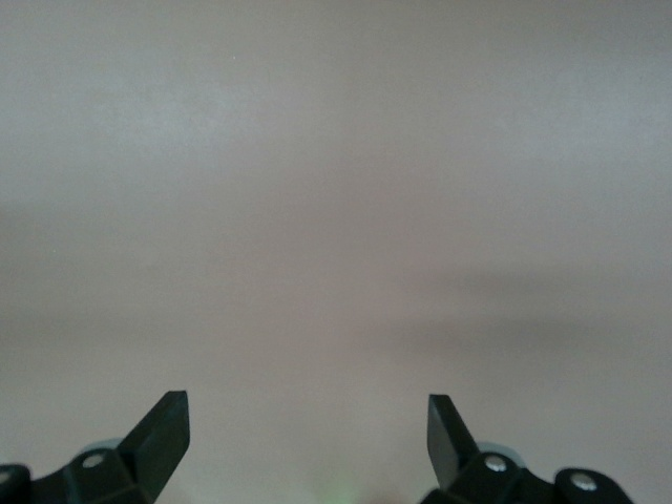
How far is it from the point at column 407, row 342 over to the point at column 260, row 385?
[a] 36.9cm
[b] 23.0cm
b
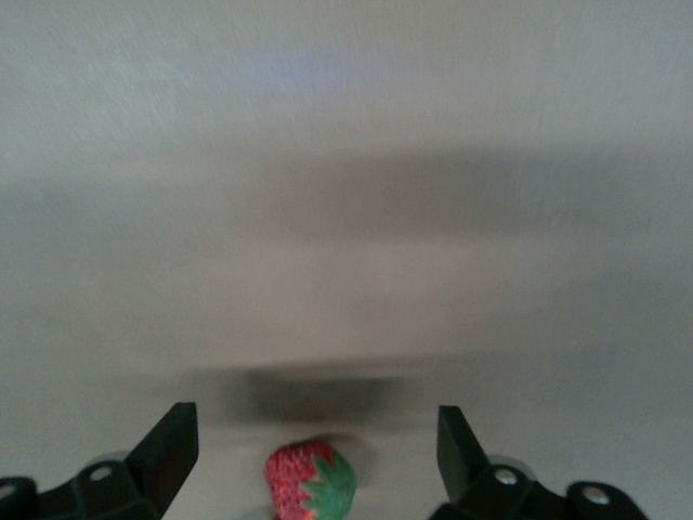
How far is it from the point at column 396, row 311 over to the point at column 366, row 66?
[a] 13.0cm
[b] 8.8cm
b
